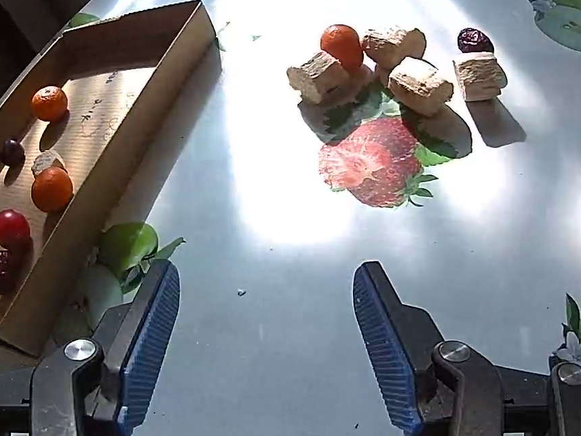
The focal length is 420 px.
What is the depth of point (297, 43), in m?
0.309
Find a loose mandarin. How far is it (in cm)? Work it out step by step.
Position in the image: (341, 45)
Edges: (326, 28), (362, 62)
Apparent span = sqrt((362 - 326)^2 + (62 - 28)^2) = 50 px
Physical span: about 3.1 cm
Depth = focal length * physical span / apparent span = 420 * 3.1 / 50 = 26.0 cm
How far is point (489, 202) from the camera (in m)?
0.175
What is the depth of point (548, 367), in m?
0.119
